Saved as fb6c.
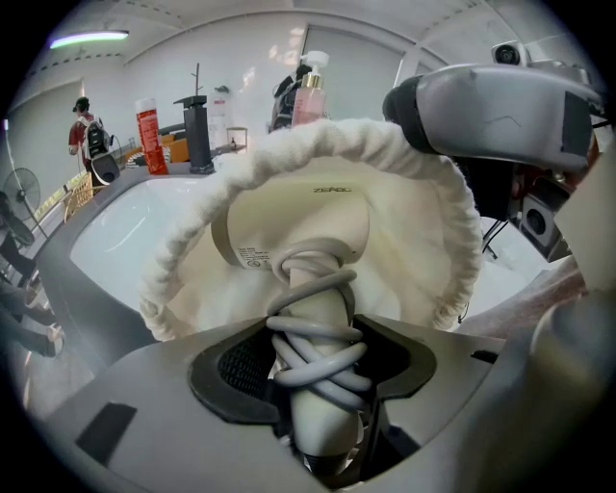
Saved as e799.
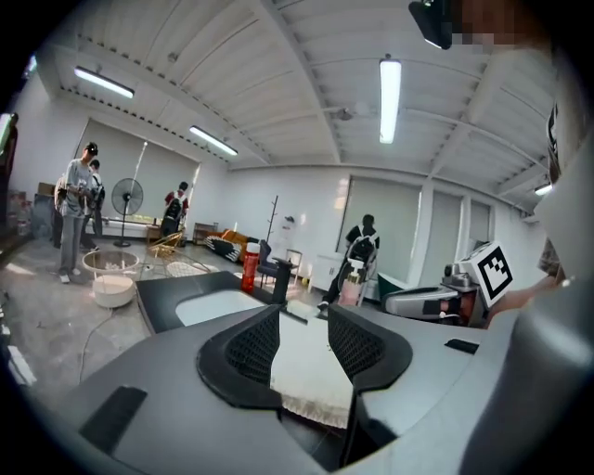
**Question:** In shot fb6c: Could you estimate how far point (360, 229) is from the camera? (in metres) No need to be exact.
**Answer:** 0.1 m

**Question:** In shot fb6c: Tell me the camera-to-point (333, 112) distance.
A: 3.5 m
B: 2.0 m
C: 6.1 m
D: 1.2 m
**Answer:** B

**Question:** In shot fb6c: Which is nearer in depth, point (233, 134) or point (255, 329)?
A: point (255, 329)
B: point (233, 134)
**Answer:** A

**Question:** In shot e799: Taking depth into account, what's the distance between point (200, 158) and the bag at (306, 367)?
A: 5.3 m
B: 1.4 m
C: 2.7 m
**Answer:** A

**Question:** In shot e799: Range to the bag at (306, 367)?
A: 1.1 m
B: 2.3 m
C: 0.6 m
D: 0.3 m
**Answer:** D

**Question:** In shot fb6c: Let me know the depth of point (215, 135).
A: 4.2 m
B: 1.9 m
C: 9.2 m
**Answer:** B

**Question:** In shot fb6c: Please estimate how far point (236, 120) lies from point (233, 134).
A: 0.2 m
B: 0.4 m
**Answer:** B

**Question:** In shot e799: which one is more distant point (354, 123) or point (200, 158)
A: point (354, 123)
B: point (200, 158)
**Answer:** B

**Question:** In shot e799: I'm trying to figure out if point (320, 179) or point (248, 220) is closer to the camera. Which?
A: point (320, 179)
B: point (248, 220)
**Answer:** A

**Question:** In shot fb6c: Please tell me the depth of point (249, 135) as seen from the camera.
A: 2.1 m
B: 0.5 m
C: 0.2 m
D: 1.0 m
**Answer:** A

